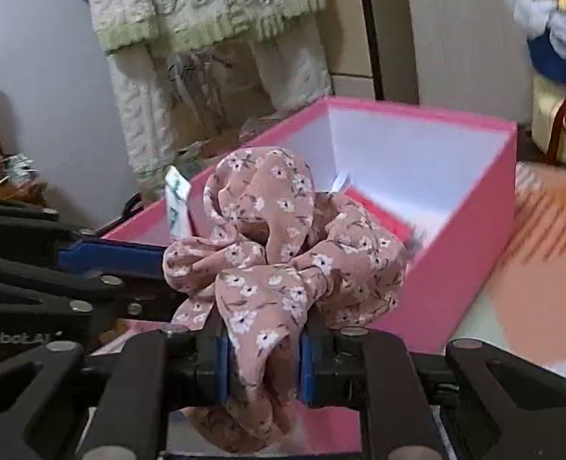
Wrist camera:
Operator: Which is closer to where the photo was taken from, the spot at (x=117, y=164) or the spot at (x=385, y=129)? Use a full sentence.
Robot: Between the spot at (x=117, y=164) and the spot at (x=385, y=129), the one closer to the camera is the spot at (x=385, y=129).
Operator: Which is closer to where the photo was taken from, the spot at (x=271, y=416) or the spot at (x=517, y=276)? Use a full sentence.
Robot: Between the spot at (x=271, y=416) and the spot at (x=517, y=276), the one closer to the camera is the spot at (x=271, y=416).
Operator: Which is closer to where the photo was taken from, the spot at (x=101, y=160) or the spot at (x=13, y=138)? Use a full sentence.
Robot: Between the spot at (x=101, y=160) and the spot at (x=13, y=138), the one closer to the camera is the spot at (x=13, y=138).
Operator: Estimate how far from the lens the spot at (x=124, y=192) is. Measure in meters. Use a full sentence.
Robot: The range from the camera to the spot at (x=124, y=192) is 1.77 meters.
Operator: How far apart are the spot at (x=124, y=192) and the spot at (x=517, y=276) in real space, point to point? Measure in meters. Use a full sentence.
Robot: Between the spot at (x=124, y=192) and the spot at (x=517, y=276), the distance is 1.56 meters.
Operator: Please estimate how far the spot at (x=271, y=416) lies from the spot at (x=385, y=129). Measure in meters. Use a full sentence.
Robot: distance from the spot at (x=271, y=416) to the spot at (x=385, y=129) is roughly 0.40 meters
